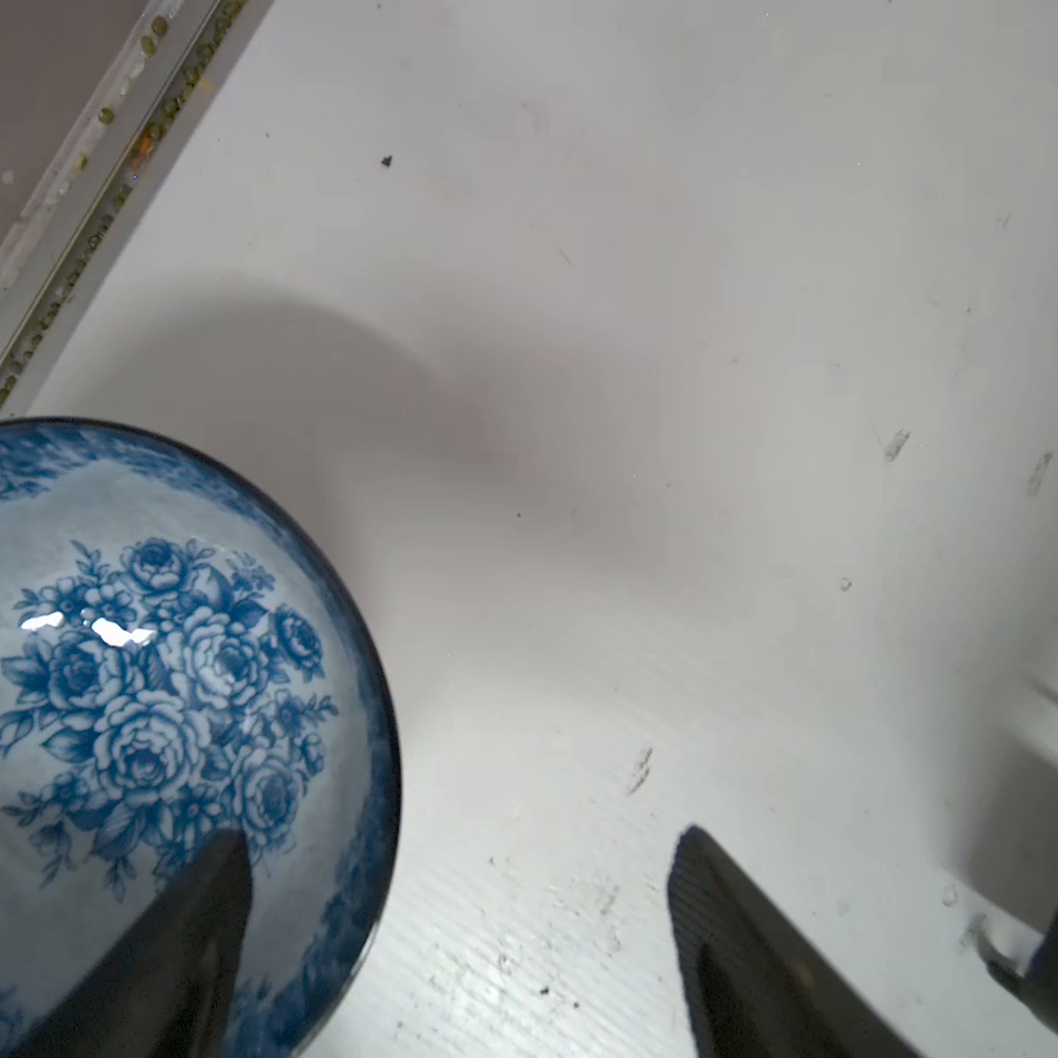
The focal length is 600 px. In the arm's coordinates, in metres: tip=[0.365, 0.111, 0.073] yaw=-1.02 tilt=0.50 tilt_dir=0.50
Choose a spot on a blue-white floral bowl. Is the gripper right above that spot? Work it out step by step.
Blue-white floral bowl: pixel (62, 666)
Going straight down, the gripper lands at: (442, 728)
Gap right in the image ≈ -0.092 m
Gap up in the image ≈ 0.019 m
Image right, in the arm's axes = (cos(yaw), sin(yaw)) = (cos(-1.02), sin(-1.02)) = (0.523, -0.852)
Image up, in the arm's axes = (-sin(yaw), cos(yaw)) = (0.852, 0.523)
Move = gap right × image right + gap up × image up = -0.092 × (0.523, -0.852) + 0.019 × (0.852, 0.523) = (-0.032, 0.088) m
Goal = tip + move = (0.365, 0.111) + (-0.032, 0.088) = (0.333, 0.199) m
Distance to move = √((-0.032)² + 0.088²) = 0.094 m
Lined up (within 0.02 m)? 0.094 ≥ 0.02, so no
